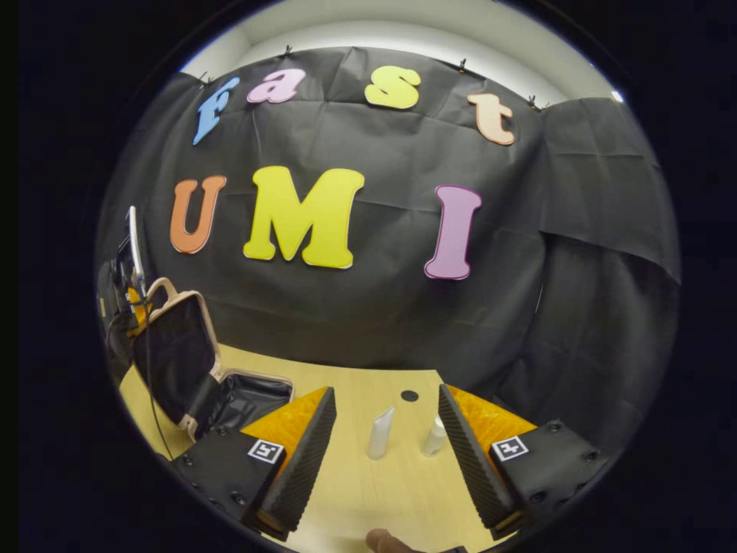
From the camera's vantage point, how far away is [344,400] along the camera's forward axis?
2.108 ft

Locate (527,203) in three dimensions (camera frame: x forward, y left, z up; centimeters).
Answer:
(83.5, -62.9, 35.0)

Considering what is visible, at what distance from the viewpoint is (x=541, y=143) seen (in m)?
0.817

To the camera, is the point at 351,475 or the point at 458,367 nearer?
the point at 351,475

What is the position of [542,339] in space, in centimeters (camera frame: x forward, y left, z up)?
(82.1, -70.7, -27.4)

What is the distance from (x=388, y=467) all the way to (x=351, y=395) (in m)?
0.296

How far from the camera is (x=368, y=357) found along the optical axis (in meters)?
0.834

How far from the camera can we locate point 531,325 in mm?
884

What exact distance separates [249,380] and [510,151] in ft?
4.110

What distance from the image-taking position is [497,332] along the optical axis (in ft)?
2.819

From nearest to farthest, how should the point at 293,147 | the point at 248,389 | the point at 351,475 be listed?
the point at 351,475 < the point at 248,389 < the point at 293,147

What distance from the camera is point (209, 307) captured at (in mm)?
801

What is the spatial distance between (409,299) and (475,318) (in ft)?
0.908

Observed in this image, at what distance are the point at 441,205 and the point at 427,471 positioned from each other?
83.3cm

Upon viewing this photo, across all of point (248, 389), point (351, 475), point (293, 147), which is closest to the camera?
point (351, 475)

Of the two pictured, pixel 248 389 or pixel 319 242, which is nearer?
pixel 248 389

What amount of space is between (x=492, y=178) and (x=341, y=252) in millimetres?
603

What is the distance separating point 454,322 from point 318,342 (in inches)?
18.81

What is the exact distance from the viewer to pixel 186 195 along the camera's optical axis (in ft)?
2.432

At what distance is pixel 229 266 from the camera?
0.779m

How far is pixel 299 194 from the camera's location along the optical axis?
0.754 m

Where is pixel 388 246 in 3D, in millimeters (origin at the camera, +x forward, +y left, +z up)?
(754, -61, 105)
